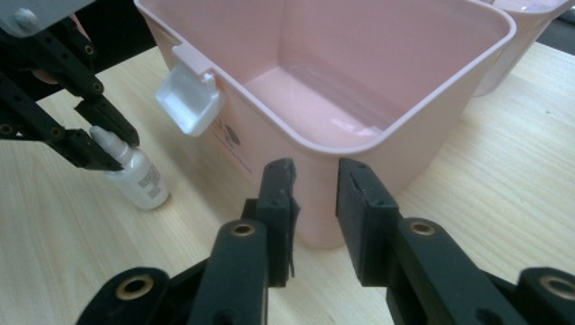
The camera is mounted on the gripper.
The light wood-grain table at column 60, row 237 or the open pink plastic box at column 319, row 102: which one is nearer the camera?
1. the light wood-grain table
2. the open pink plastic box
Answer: 1.
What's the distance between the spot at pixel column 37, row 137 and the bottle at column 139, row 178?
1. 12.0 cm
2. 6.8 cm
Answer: 2.
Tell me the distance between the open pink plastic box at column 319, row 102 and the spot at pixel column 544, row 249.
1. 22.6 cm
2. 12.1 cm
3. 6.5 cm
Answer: 1.
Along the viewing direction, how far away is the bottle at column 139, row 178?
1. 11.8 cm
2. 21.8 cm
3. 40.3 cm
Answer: 2.
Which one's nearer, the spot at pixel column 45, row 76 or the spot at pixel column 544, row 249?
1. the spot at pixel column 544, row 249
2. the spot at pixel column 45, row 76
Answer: 2.
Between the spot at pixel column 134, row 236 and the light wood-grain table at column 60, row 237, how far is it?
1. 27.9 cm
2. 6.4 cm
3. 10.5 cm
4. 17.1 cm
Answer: 2.
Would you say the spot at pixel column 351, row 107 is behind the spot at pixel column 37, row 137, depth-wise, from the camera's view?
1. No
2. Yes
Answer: 2.
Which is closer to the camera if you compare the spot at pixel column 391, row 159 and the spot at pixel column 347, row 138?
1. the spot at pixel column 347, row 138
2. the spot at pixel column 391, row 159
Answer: 2.
